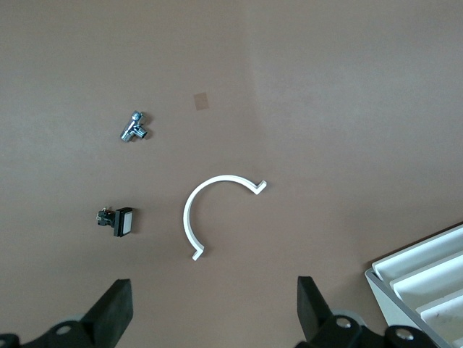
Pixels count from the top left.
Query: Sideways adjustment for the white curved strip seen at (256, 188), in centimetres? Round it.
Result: 5 centimetres right.
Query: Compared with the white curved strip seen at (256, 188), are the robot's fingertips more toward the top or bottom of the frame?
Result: The robot's fingertips are nearer the bottom of the frame than the white curved strip seen at (256, 188).
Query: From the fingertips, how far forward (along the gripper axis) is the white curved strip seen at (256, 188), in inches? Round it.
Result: That'd be 14 inches.
